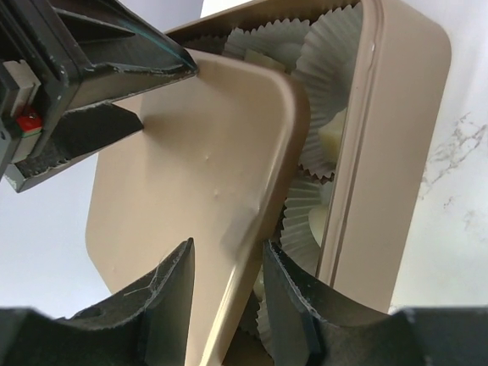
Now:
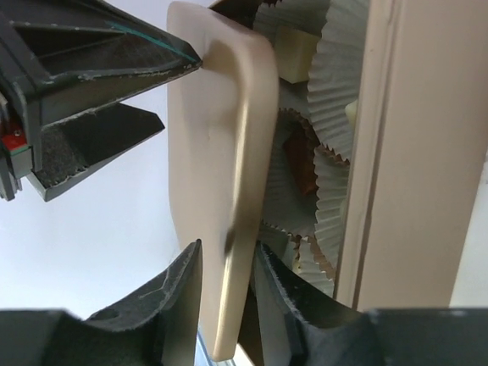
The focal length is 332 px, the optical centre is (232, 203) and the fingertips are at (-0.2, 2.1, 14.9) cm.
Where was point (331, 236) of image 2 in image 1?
[297, 241]
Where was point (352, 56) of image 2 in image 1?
[317, 86]
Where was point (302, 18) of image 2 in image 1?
[270, 47]
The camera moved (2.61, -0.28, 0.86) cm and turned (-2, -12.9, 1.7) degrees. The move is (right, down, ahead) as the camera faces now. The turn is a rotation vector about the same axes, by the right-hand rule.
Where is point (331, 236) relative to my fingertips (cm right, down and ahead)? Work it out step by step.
Same point in image 1: (297, 241)
Lens distortion: small
Without the rotation = (297, 241) rotated by (2, 12.9, -1.7) degrees = (380, 228)
Parallax in x = 380 - 331 = 49 px
Pixels from centre = 380 - 232 = 148 px
Depth = (focal length * move right - pixels from centre * move ahead) / parallax = (332 * 2.61 - 148 * 0.86) / 49 = (866.52 - 127.28) / 49 = 739.24 / 49 = 15.1 cm
Right of the camera = (x - centre x) * depth / focal length = (331 - 232) * 15.1 / 332 = 4.5 cm
Down from the camera = (y - centre y) * depth / focal length = (236 - 203) * 15.1 / 332 = 1.5 cm
From the fingertips = (right, down, depth) - fingertips = (4.5, 1.5, 15.1) - (-0.2, 2.1, 14.9) = (4.7, -0.6, 0.2) cm
Would the fingertips close on that exact spot? maybe
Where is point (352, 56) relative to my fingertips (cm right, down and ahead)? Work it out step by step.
Same point in image 1: (317, 86)
Lens distortion: small
Without the rotation = (317, 86) rotated by (2, 12.9, -1.7) degrees = (401, 58)
Parallax in x = 401 - 352 = 49 px
Pixels from centre = 401 - 232 = 169 px
Depth = (focal length * move right - pixels from centre * move ahead) / parallax = (332 * 2.61 - 169 * 0.86) / 49 = (866.52 - 145.34) / 49 = 721.18 / 49 = 14.7 cm
Right of the camera = (x - centre x) * depth / focal length = (352 - 232) * 14.7 / 332 = 5.3 cm
Down from the camera = (y - centre y) * depth / focal length = (56 - 203) * 14.7 / 332 = -6.5 cm
From the fingertips = (right, down, depth) - fingertips = (5.3, -6.5, 14.7) - (-0.2, 2.1, 14.9) = (5.5, -8.6, -0.2) cm
Would the fingertips close on that exact spot? no
